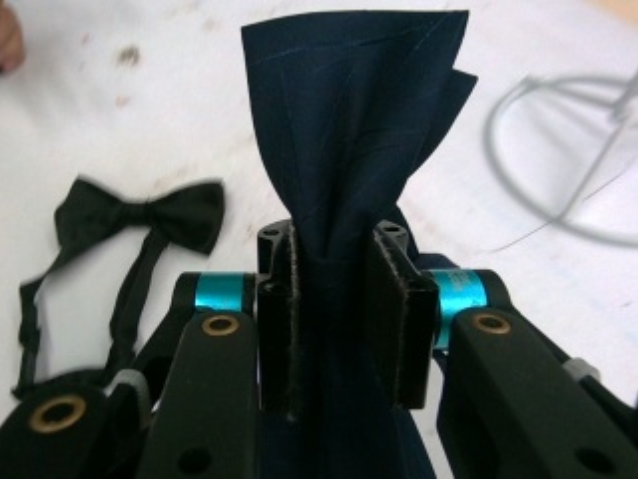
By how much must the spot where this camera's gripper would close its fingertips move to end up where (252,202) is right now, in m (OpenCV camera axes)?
(-0.041, -0.029, 0.152)

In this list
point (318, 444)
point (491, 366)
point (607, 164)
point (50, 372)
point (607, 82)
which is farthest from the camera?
point (607, 82)

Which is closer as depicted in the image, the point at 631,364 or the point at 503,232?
the point at 631,364

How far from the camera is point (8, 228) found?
0.843ft

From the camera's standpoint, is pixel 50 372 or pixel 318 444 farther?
pixel 50 372

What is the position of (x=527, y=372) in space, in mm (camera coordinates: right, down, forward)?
(28, 18, 61)

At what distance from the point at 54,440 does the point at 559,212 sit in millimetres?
271

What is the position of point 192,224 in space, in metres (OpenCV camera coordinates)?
(-0.073, -0.009, 0.244)

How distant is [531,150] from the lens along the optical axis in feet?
0.928

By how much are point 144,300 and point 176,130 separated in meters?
0.132

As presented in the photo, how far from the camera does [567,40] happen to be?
0.338m

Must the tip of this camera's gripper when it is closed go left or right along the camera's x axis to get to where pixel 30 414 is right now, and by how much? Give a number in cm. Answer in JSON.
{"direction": "left", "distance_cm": 3.6}

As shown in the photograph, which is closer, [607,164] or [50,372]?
[50,372]

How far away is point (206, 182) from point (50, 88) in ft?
0.598

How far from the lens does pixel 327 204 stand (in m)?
0.096

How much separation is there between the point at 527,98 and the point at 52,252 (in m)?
0.324

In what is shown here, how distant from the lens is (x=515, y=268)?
24.0 centimetres

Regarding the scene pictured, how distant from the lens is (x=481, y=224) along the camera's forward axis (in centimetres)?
25.5

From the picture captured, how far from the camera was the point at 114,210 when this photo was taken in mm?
244

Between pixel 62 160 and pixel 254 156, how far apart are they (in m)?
0.135

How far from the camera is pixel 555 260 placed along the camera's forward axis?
242 mm

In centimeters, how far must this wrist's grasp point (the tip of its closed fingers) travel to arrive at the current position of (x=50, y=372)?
17.9

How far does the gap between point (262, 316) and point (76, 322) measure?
0.193 metres

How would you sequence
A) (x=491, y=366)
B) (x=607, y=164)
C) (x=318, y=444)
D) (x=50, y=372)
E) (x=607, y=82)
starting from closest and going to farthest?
(x=491, y=366)
(x=318, y=444)
(x=50, y=372)
(x=607, y=164)
(x=607, y=82)

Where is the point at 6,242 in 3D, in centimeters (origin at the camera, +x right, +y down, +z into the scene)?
(-19.3, 0.2, 25.2)

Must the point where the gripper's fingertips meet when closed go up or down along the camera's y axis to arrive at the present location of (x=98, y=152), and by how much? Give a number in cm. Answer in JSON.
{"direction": "up", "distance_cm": 6.7}

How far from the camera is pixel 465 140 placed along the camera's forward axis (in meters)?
0.288
